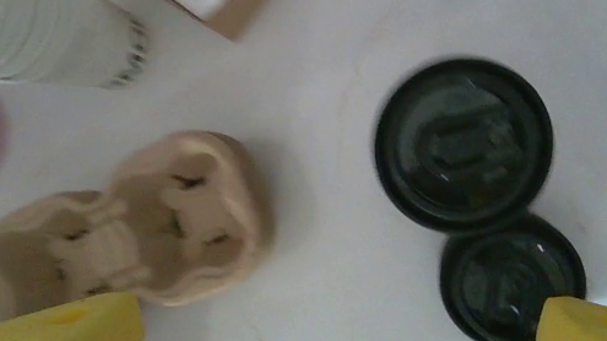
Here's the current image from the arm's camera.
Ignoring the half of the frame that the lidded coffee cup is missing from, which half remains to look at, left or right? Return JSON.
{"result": "right"}

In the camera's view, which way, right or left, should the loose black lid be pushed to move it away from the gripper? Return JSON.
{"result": "right"}

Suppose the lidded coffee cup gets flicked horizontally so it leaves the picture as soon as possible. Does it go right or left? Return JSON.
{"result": "right"}

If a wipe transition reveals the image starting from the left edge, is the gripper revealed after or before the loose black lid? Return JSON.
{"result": "before"}

